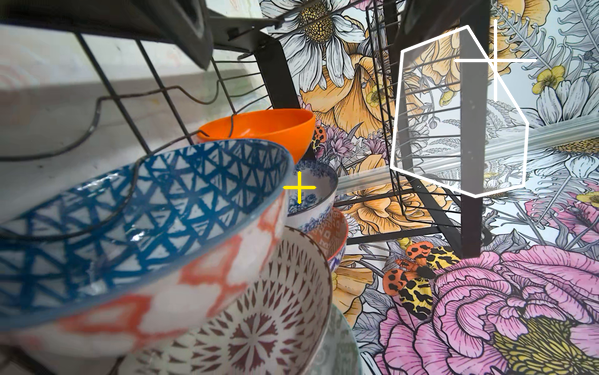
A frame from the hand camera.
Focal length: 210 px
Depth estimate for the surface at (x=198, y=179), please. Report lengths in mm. 148 mm.
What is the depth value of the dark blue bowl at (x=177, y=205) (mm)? 141 mm.
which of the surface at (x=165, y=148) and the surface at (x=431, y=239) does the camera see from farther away The surface at (x=431, y=239).
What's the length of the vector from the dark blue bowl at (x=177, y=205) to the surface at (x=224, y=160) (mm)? 42 mm.
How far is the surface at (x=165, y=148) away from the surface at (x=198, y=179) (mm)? 34 mm.
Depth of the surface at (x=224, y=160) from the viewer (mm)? 146 mm.
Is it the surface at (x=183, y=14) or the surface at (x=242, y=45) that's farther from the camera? The surface at (x=242, y=45).
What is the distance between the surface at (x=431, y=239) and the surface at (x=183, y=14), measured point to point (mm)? 465 mm.
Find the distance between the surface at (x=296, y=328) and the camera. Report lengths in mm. 138 mm.
